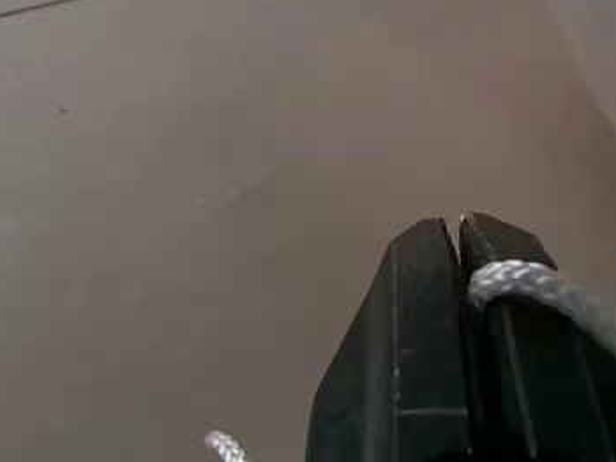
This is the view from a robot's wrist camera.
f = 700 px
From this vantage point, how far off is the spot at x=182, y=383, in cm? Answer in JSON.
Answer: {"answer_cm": 11.6}
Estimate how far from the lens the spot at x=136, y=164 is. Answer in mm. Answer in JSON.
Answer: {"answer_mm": 146}
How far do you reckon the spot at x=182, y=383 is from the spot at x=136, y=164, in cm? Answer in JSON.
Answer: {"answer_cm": 5.1}
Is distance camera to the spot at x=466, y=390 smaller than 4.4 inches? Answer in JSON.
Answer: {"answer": true}
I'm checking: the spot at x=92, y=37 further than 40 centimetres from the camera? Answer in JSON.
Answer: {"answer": false}
